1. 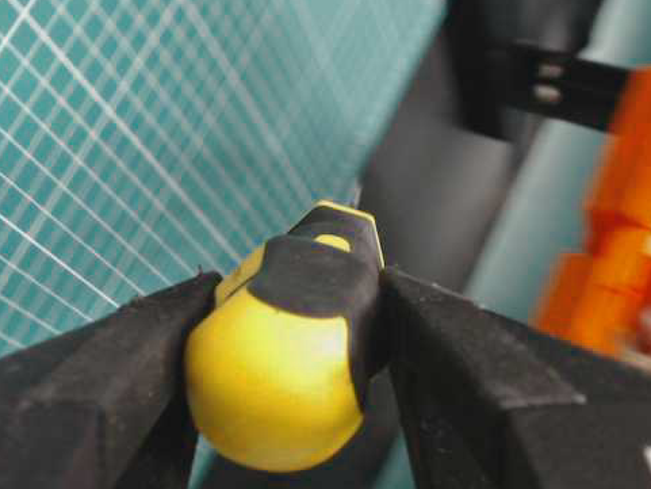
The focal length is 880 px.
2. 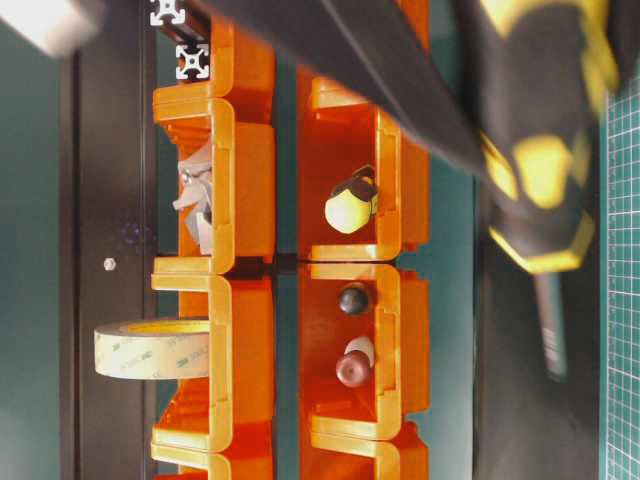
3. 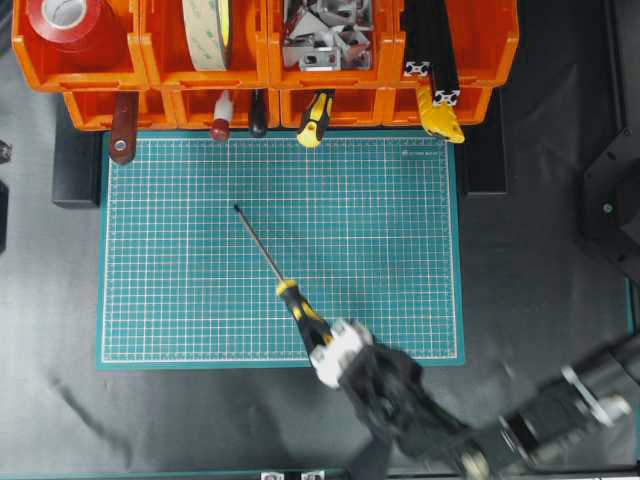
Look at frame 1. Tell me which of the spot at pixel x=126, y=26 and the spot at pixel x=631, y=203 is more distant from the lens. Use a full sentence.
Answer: Comparing the spot at pixel x=126, y=26 with the spot at pixel x=631, y=203, the object at greater depth is the spot at pixel x=631, y=203.
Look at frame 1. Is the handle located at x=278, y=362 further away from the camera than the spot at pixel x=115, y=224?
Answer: No.
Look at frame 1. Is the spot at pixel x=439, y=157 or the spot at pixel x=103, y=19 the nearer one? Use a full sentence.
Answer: Looking at the spot at pixel x=439, y=157 and the spot at pixel x=103, y=19, the camera sits closer to the spot at pixel x=103, y=19.
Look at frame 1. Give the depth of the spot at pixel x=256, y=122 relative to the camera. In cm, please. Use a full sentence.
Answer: The z-distance from the camera to the spot at pixel x=256, y=122 is 35.9 centimetres.
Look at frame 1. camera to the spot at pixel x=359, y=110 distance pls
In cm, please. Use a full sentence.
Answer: The distance between the lens and the spot at pixel x=359, y=110 is 43.8 centimetres.
